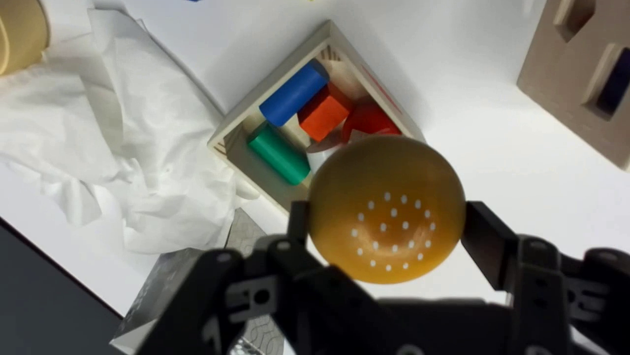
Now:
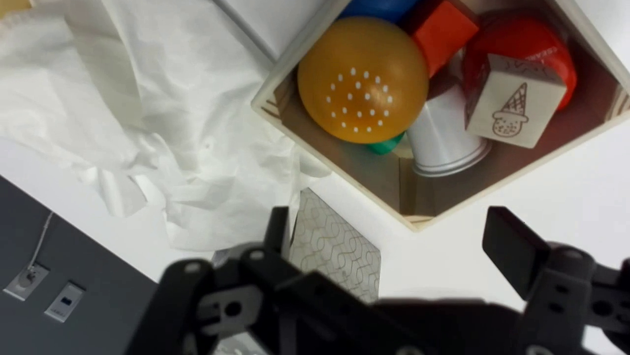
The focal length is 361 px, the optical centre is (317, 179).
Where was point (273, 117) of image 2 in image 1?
[221, 154]
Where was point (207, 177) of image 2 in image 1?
[163, 194]
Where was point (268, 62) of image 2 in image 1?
[220, 116]
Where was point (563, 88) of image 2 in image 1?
hidden
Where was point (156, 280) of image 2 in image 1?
[93, 289]
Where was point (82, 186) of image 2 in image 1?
[42, 197]
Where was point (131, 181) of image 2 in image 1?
[90, 195]
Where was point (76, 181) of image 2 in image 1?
[37, 192]
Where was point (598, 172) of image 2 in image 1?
hidden
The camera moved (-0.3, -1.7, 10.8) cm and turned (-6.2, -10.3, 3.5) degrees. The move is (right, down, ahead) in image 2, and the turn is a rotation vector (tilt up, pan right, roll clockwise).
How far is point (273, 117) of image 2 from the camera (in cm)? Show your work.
Same point in image 1: (221, 154)
Lens distortion: small
Corrected for the turn = (221, 154) rotated by (6.2, 10.3, -3.5) degrees = (285, 120)
Shift in x = 285 - 273 = 12 px
Pixels from centre = 285 - 317 = -32 px
Depth = (focal length * move right - pixels from centre * move ahead) / shift = (361 * (-0.3) - (-32) * 10.8) / 12 = (-108.3 - (-345.6)) / 12 = 237.3 / 12 = 19.8 cm
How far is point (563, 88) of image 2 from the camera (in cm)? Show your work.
Same point in image 1: hidden, so can't triangulate
Depth ~ 13.5 cm
